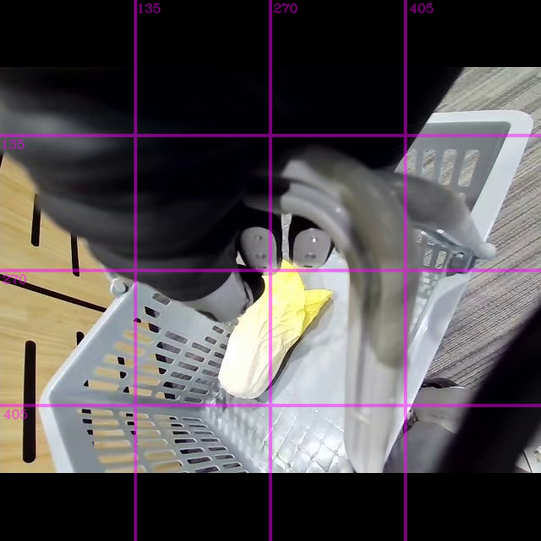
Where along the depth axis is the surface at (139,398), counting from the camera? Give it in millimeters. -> 298 mm
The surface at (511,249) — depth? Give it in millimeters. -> 580 mm
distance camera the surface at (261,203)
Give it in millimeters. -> 71 mm
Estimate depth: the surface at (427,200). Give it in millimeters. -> 69 mm
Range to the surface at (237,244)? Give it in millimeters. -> 87 mm
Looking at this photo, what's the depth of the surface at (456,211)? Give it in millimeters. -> 81 mm
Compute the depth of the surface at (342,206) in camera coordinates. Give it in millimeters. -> 62 mm
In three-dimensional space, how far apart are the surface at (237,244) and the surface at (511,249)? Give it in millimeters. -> 762 mm
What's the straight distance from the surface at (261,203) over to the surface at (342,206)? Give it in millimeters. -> 22 mm
